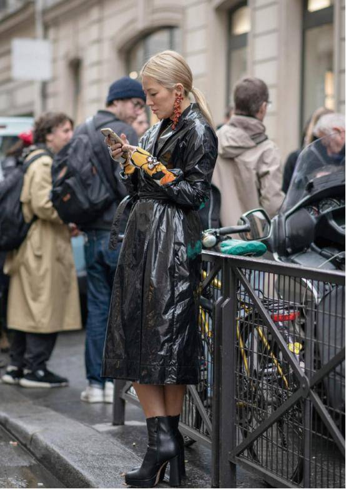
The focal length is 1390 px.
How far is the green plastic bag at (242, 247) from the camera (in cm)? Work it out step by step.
Edges: (218, 246), (266, 249)
True size ≈ 22.1 cm
Size in pixels = √((266 − 218)² + (249 − 246)²) = 48 px
Depth = focal length × true size / size in pixels = 1390 × 22.1 / 48 = 640.0 cm
